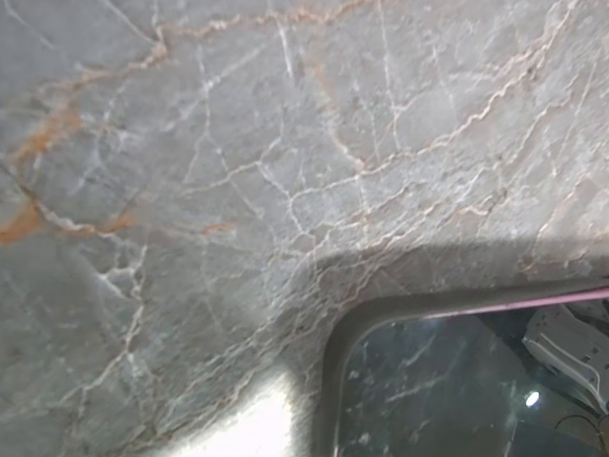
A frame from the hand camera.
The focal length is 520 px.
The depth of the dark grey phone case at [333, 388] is 12.2 cm.
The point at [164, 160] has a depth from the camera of 11.1 cm.
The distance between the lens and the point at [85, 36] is 10.3 cm.
